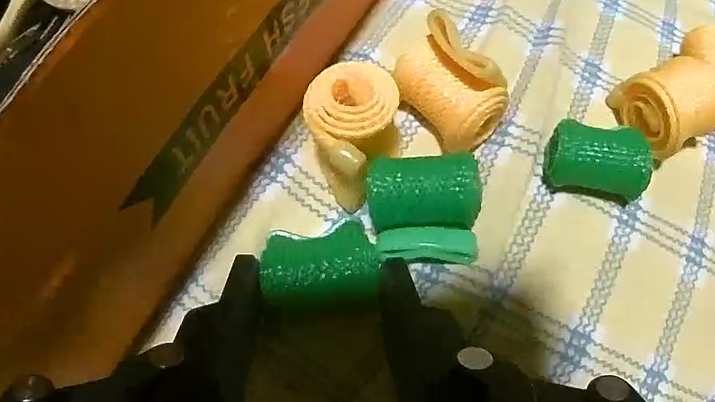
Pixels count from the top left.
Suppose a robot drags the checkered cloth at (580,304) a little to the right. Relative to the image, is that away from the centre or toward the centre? away from the centre
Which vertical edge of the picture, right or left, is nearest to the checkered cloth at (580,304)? right
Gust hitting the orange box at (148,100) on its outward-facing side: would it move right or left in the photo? right
